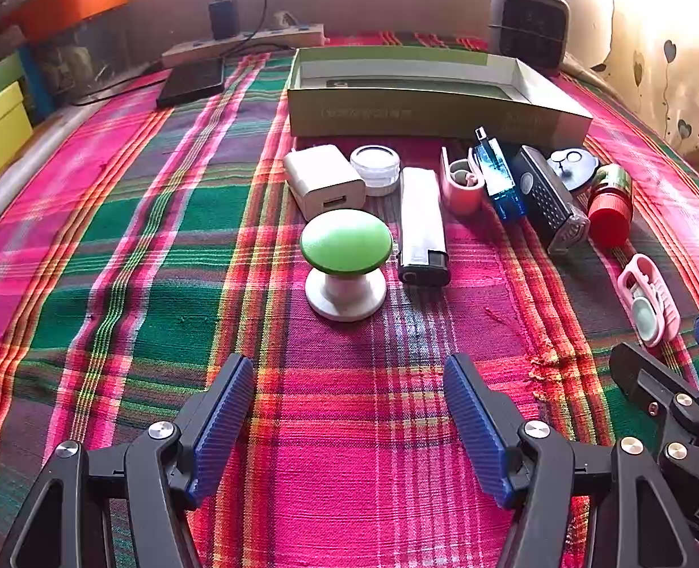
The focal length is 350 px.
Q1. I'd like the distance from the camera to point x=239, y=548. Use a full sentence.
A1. Point x=239, y=548 has a depth from the camera of 83 mm.

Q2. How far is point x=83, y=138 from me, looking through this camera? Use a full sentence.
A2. The camera is separated from point x=83, y=138 by 272 mm.

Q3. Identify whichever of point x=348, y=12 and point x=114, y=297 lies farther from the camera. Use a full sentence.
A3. Of point x=348, y=12 and point x=114, y=297, the more remote from the camera is point x=348, y=12.

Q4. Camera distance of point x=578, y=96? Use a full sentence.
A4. The distance between the lens and point x=578, y=96 is 353 mm.

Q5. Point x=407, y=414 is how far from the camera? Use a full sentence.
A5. The z-distance from the camera to point x=407, y=414 is 114 mm.

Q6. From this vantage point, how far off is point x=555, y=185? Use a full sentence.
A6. From the lens, point x=555, y=185 is about 157 mm away.

